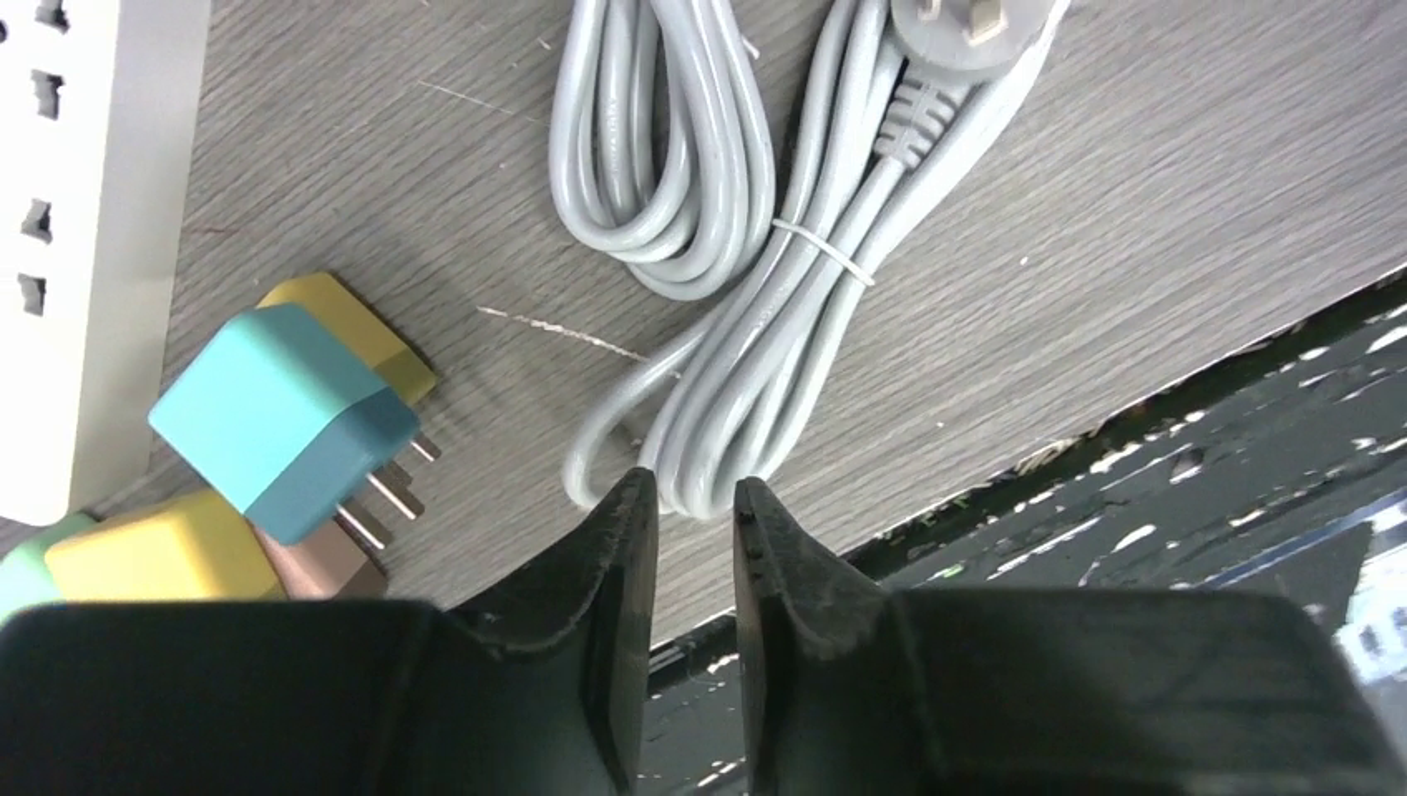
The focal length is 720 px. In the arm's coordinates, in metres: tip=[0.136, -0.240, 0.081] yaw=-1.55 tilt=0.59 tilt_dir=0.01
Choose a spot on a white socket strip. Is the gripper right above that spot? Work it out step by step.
White socket strip: at (100, 57)
Going straight down, the gripper lands at: (692, 432)
Error right in the picture ~ -0.133 m
Error up in the picture ~ 0.089 m
Picture right, in the arm's axes = (cos(yaw), sin(yaw)) = (cos(-1.55), sin(-1.55)) = (0.021, -1.000)
Picture up, in the arm's axes = (-sin(yaw), cos(yaw)) = (1.000, 0.021)
Move = error right * picture right + error up * picture up = -0.133 * (0.021, -1.000) + 0.089 * (1.000, 0.021) = (0.086, 0.135) m
Target = tip + move = (0.136, -0.240) + (0.086, 0.135) = (0.222, -0.105) m
Length of the move = sqrt(0.086**2 + 0.135**2) = 0.160 m
Lined up (within 0.02 m)? 0.160 >= 0.02, so no
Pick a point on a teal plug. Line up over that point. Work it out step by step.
Teal plug: at (286, 422)
Going straight down, the gripper lands at: (692, 432)
Error right in the picture ~ -0.093 m
Error up in the picture ~ 0.009 m
Picture right, in the arm's axes = (cos(yaw), sin(yaw)) = (cos(-1.55), sin(-1.55)) = (0.021, -1.000)
Picture up, in the arm's axes = (-sin(yaw), cos(yaw)) = (1.000, 0.021)
Move = error right * picture right + error up * picture up = -0.093 * (0.021, -1.000) + 0.009 * (1.000, 0.021) = (0.007, 0.093) m
Target = tip + move = (0.136, -0.240) + (0.007, 0.093) = (0.143, -0.147) m
Length of the move = sqrt(0.007**2 + 0.093**2) = 0.093 m
Lined up already (within 0.02 m)? 0.093 >= 0.02, so no
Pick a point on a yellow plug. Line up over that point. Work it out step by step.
Yellow plug: at (314, 291)
Going straight down, the gripper lands at: (692, 432)
Error right in the picture ~ -0.102 m
Error up in the picture ~ 0.034 m
Picture right, in the arm's axes = (cos(yaw), sin(yaw)) = (cos(-1.55), sin(-1.55)) = (0.021, -1.000)
Picture up, in the arm's axes = (-sin(yaw), cos(yaw)) = (1.000, 0.021)
Move = error right * picture right + error up * picture up = -0.102 * (0.021, -1.000) + 0.034 * (1.000, 0.021) = (0.032, 0.103) m
Target = tip + move = (0.136, -0.240) + (0.032, 0.103) = (0.168, -0.137) m
Length of the move = sqrt(0.032**2 + 0.103**2) = 0.108 m
Lined up already (within 0.02 m)? 0.108 >= 0.02, so no
